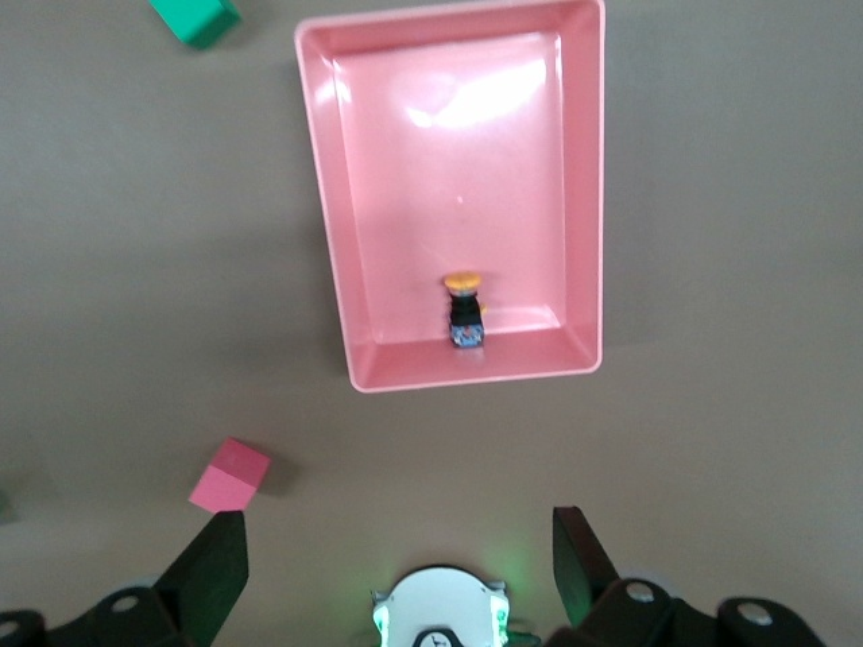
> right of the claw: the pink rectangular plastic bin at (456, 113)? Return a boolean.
true
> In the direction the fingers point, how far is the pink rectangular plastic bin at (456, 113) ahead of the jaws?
around 37.4 centimetres
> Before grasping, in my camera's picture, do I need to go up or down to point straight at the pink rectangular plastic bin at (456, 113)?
up
